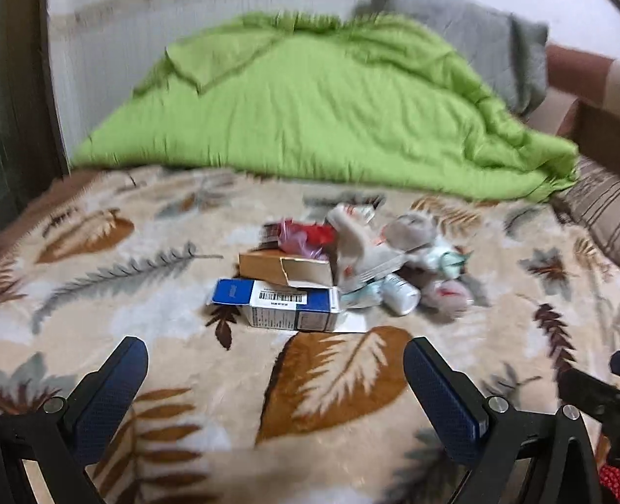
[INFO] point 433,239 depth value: 0.29m
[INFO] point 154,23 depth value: 0.69m
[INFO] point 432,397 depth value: 0.09m
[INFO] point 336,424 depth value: 0.20m
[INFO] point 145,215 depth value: 0.42m
